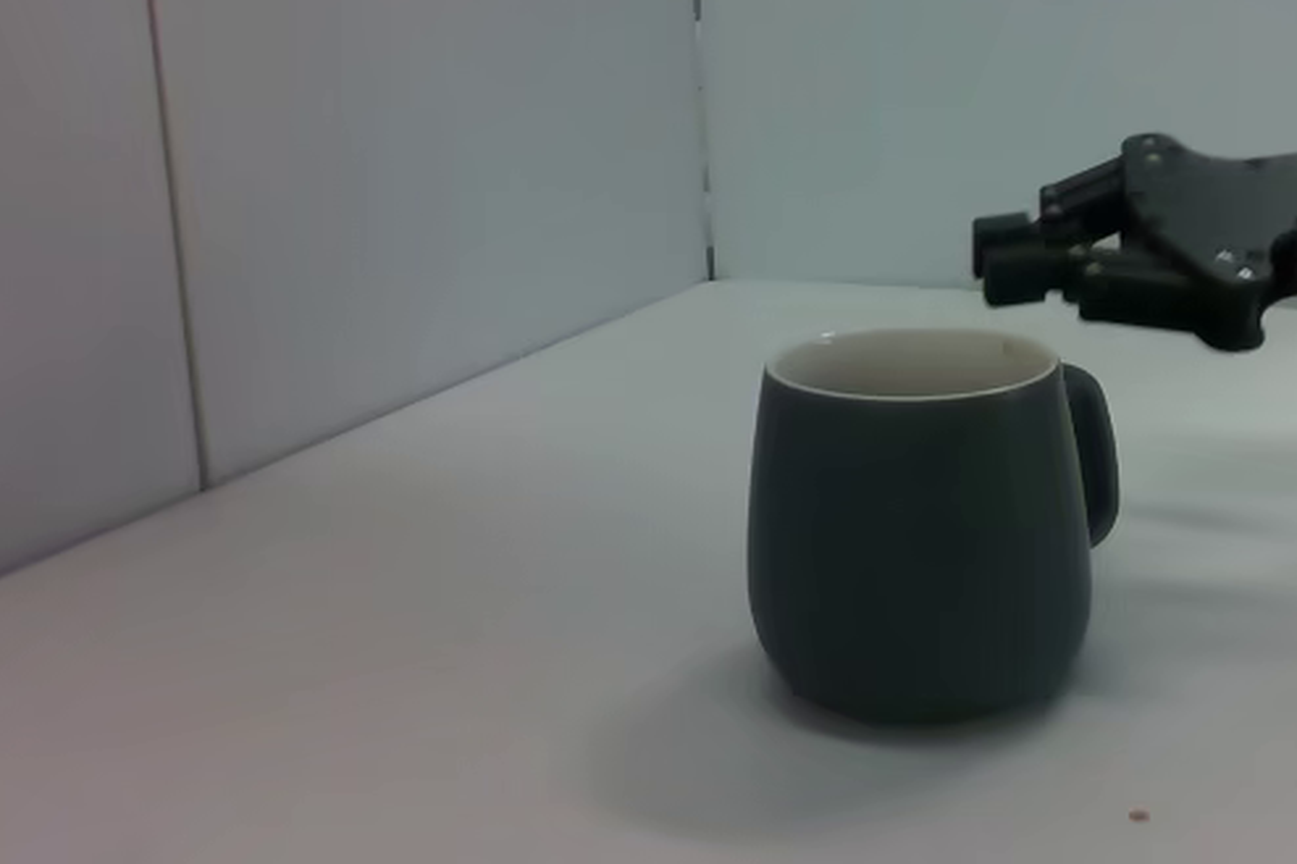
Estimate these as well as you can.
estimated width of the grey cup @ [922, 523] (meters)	0.091
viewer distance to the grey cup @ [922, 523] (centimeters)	39.8
